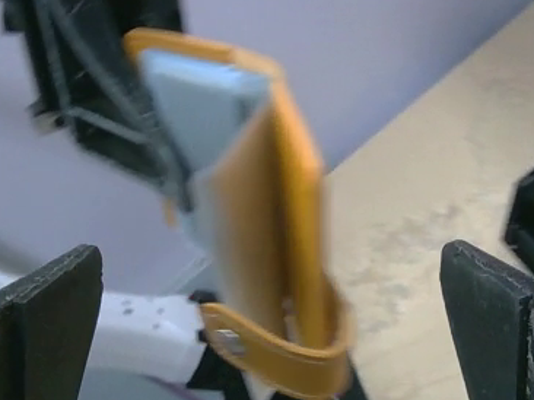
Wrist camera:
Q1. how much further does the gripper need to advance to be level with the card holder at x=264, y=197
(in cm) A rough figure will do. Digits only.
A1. 3

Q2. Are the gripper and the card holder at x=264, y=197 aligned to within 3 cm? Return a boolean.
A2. true

